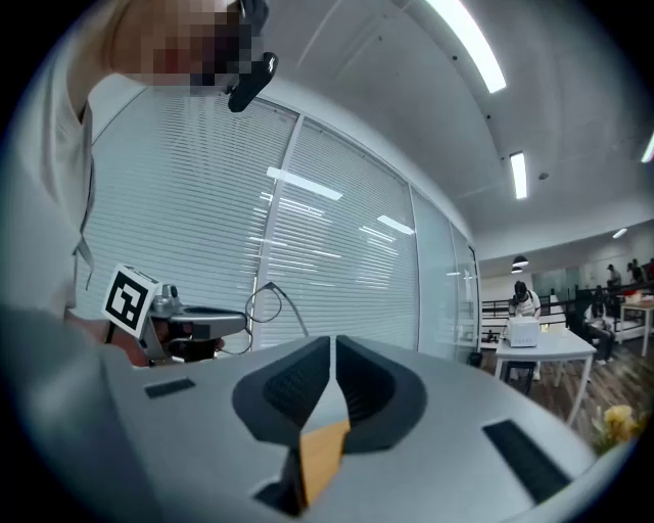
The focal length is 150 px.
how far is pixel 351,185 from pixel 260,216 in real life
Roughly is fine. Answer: 24 in.
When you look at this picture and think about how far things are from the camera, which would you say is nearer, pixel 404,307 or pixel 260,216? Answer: Pixel 260,216.
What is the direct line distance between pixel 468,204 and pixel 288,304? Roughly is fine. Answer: 166 in.
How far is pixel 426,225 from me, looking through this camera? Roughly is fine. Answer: 54 in.
